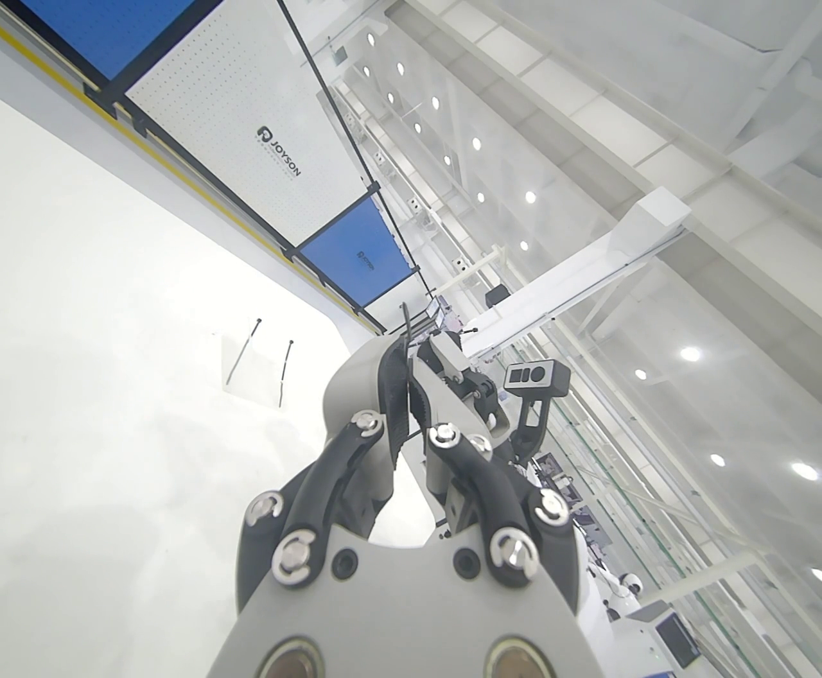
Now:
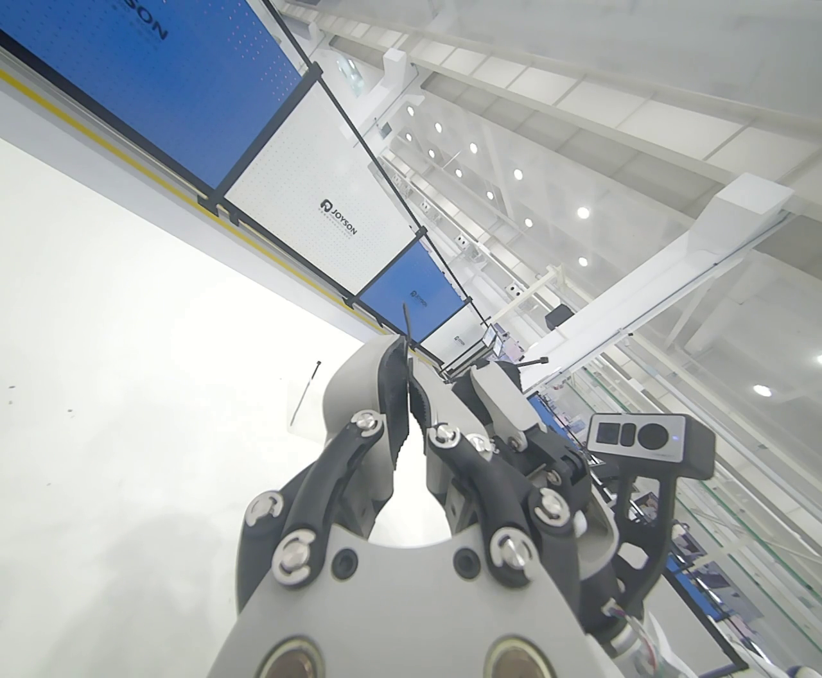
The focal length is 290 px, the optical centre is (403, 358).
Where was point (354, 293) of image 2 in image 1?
[295, 244]
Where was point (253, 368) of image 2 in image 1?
[183, 324]
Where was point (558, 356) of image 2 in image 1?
[492, 333]
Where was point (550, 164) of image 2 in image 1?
[507, 139]
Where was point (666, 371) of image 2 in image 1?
[575, 353]
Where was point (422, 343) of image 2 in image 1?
[367, 308]
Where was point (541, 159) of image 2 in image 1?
[498, 132]
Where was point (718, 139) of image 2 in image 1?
[647, 149]
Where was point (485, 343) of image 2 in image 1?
[428, 314]
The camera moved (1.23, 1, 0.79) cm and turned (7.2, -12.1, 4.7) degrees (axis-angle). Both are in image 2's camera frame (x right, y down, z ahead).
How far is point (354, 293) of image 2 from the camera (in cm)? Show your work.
Same point in image 1: (295, 244)
Lens distortion: small
Corrected for the turn = (295, 244) rotated by (-7.2, 12.1, -4.7) degrees = (357, 295)
Parallax in x = 357 − 354 = 3 px, too small to triangulate
Depth by eye ≈ 265.5 cm
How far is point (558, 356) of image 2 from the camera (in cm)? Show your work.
Same point in image 1: (492, 333)
Lens distortion: small
Corrected for the turn = (492, 333) rotated by (-7.2, 12.1, -4.7) degrees = (563, 358)
Parallax in x = 563 − 558 = 5 px, too small to triangulate
Depth by eye ≈ 317.6 cm
